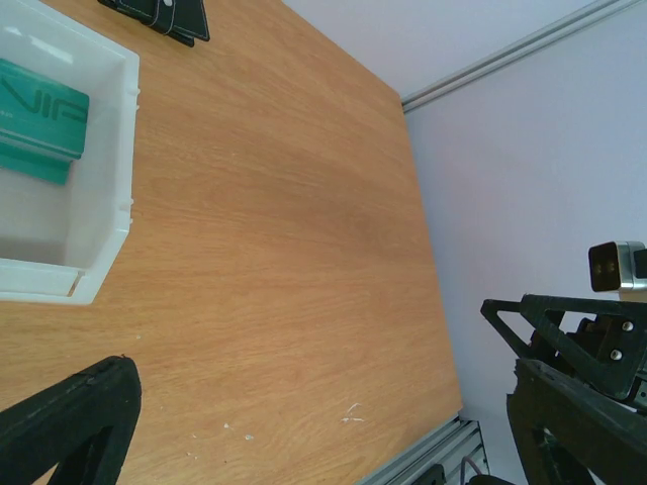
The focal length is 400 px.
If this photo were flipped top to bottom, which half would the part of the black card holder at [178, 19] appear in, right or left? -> left
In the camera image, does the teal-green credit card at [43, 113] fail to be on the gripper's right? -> yes
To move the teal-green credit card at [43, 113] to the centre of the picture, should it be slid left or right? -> right
